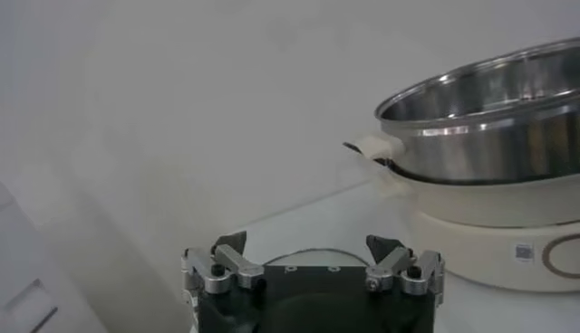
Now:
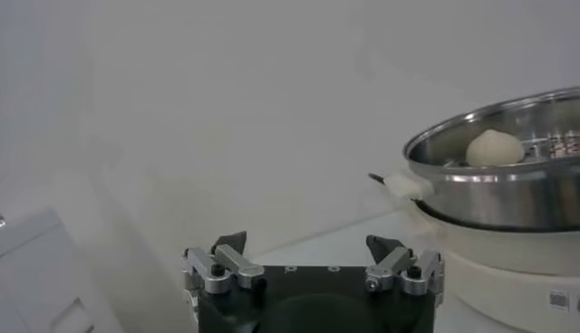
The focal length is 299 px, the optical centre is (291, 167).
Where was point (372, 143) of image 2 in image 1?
[346, 112]
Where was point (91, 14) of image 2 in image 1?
out of view
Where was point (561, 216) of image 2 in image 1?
[528, 165]
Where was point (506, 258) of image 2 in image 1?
[475, 214]
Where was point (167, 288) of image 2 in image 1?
[139, 267]
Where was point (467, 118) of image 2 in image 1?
[440, 79]
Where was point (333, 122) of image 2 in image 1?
[307, 90]
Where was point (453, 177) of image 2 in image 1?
[423, 132]
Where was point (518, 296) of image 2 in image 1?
[486, 252]
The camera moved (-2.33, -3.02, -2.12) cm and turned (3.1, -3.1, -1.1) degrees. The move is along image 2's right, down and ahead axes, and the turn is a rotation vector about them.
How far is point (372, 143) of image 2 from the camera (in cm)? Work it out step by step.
In image 1: (346, 112)
Lens distortion: small
With the camera's turn undone = (346, 112) rotated by (-3.1, 3.1, 1.1) degrees = (363, 129)
Shift in y = 129 - 143 = -14 px
Pixels from centre = 129 - 167 = -38 px
Depth = (focal length * move down - pixels from centre * move ahead) / shift = (299 * (-3.02) - (-38) * (-2.12)) / (-14) = (-902.98 - 80.56) / (-14) = -983.54 / (-14) = 70.3 cm
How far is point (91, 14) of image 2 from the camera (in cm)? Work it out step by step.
In image 1: out of view, so can't triangulate
Depth: about 60.1 cm
